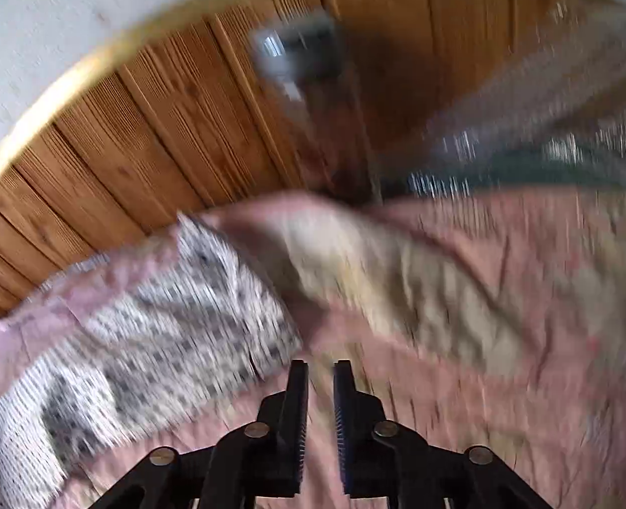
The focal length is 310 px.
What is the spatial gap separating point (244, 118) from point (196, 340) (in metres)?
0.22

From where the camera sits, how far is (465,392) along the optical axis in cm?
17.8

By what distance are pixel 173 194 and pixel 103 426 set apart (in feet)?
0.93

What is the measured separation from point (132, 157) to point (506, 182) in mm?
391

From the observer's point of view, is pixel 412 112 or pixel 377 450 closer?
pixel 377 450

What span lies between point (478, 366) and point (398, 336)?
6.4 centimetres

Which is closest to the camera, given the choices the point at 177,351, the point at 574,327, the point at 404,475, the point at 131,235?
the point at 404,475

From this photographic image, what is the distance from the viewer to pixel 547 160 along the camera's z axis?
0.25 metres

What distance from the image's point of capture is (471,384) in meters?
0.18

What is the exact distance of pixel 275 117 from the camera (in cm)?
29.1

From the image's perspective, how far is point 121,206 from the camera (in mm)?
347

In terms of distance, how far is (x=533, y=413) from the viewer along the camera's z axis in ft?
0.50

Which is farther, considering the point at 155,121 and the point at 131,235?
the point at 131,235

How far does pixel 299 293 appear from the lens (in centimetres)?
26.2

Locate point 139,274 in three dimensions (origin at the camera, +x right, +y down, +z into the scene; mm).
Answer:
(-207, 19, 329)

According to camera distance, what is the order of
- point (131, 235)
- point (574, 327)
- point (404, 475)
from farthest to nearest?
point (131, 235) > point (574, 327) > point (404, 475)

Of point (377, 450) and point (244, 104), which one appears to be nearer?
point (377, 450)

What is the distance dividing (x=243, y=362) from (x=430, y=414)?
152 millimetres

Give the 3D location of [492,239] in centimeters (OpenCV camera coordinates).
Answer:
(14.5, -1.6, 22.1)

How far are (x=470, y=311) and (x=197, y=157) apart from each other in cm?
30.6

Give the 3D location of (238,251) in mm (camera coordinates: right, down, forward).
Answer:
(-71, -4, 289)

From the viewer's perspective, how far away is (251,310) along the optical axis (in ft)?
0.87

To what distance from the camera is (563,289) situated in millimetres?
186
